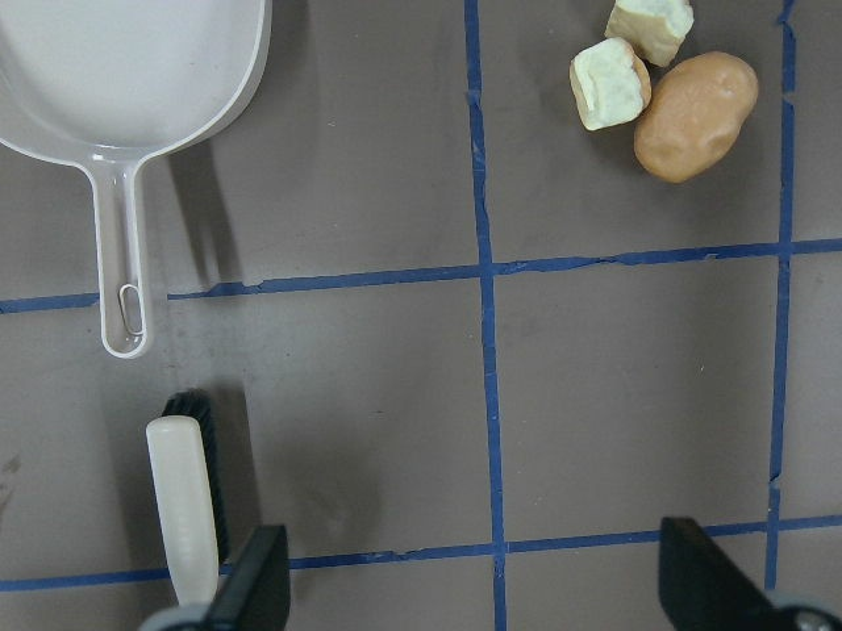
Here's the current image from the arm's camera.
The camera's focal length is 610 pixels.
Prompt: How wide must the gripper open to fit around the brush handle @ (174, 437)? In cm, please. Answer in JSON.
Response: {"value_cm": 3.7}

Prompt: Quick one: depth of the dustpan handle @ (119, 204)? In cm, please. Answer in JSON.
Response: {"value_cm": 40.7}

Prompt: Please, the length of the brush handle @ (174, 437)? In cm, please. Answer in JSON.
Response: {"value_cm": 14.8}

